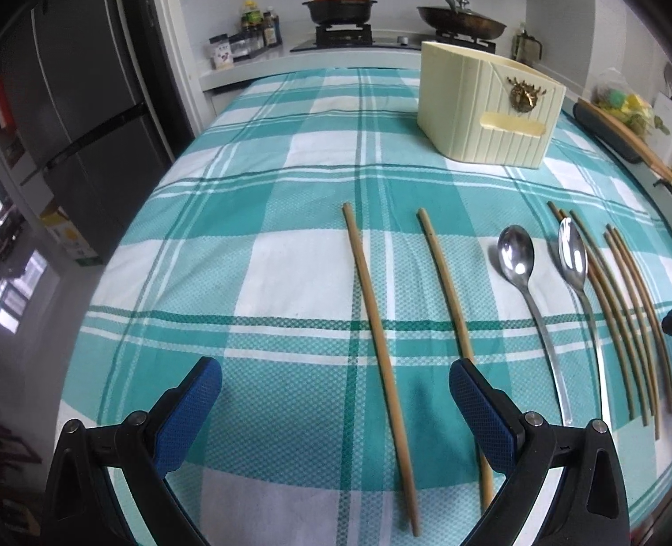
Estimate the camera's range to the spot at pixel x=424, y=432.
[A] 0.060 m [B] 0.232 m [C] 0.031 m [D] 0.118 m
[D] 0.118 m
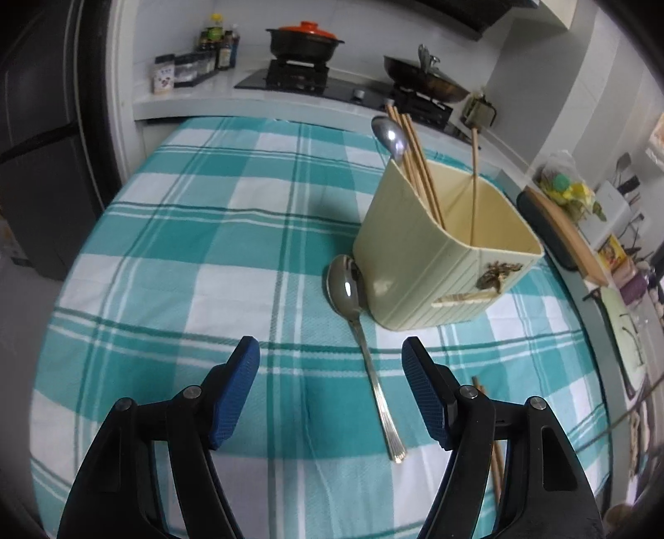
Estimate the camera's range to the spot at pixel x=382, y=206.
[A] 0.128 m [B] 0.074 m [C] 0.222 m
[C] 0.222 m
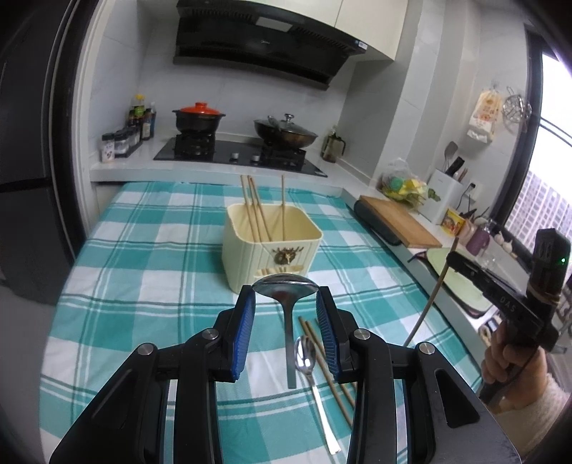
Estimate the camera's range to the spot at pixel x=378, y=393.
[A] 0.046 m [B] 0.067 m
[A] 0.046 m
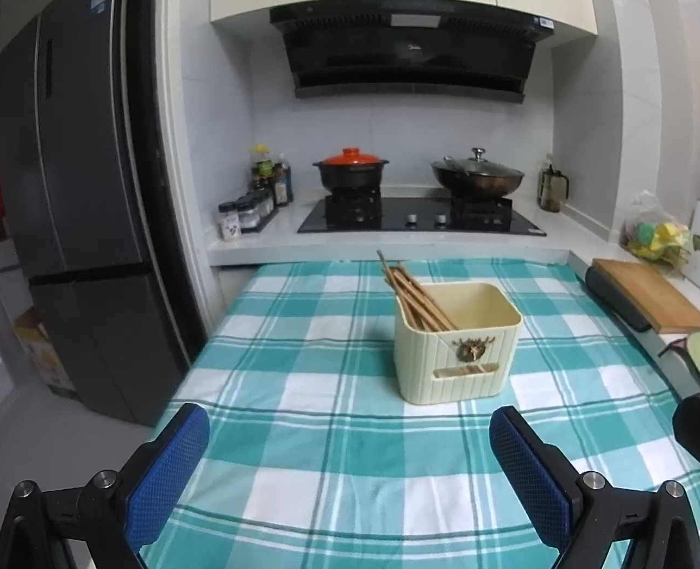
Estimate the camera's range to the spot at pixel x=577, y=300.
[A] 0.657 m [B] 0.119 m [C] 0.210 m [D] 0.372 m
[A] 0.657 m
